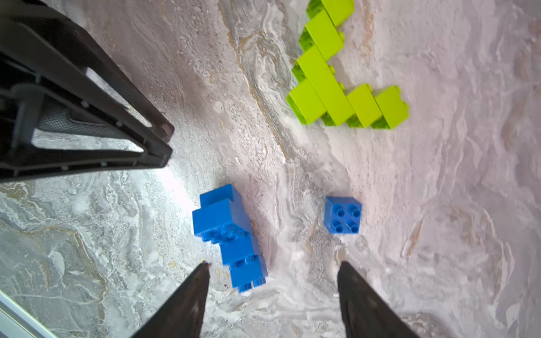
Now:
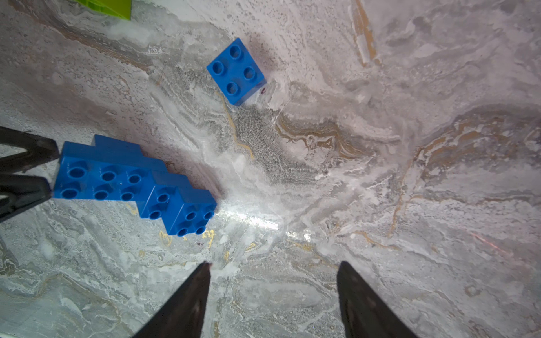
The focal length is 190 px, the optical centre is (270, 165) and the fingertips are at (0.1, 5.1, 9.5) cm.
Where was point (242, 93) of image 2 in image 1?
[340, 232]
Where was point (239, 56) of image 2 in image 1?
[356, 216]
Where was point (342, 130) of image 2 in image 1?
[367, 279]
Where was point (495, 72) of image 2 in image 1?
[448, 302]
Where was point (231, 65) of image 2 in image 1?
[347, 214]
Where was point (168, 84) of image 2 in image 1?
[293, 178]
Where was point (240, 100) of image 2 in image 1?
[334, 232]
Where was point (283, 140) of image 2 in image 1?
[333, 261]
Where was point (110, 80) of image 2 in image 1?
[257, 142]
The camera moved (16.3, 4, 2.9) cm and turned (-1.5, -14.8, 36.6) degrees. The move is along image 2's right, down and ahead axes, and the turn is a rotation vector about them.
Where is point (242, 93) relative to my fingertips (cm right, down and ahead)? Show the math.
In image 1: (340, 232)
Lens distortion: small
With the camera's turn undone = (340, 232) rotated by (1.5, 14.8, -36.6) degrees = (430, 157)
Parallax in x = 430 - 242 = 188 px
Pixels from centre = 430 - 270 = 160 px
Depth = (focal length * move right - pixels from centre * move ahead) / parallax = (190 * 16.3 - 160 * 2.9) / 188 = (3097 - 464) / 188 = 2633 / 188 = 14.0 cm
Right of the camera ~ -2.1 cm
Down from the camera ~ -4.9 cm
From the fingertips = (right, down, depth) - fingertips = (-2.1, -4.9, 14.0) - (0.1, 5.1, 9.5) = (-2.2, -10.0, 4.5) cm
If I closed now, would that point be between the fingertips? no
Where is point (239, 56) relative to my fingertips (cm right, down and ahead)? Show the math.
In image 1: (356, 216)
Lens distortion: small
With the camera's turn undone = (356, 216) rotated by (1.5, 14.8, -36.6) degrees = (437, 130)
Parallax in x = 437 - 239 = 198 px
Pixels from centre = 437 - 270 = 167 px
Depth = (focal length * move right - pixels from centre * move ahead) / parallax = (190 * 16.3 - 167 * 2.9) / 198 = (3097 - 484.3) / 198 = 2612.7 / 198 = 13.2 cm
Right of the camera ~ -2.2 cm
Down from the camera ~ -7.1 cm
From the fingertips = (right, down, depth) - fingertips = (-2.2, -7.1, 13.2) - (0.1, 5.1, 9.5) = (-2.3, -12.2, 3.7) cm
If I closed now, would that point be between the fingertips? no
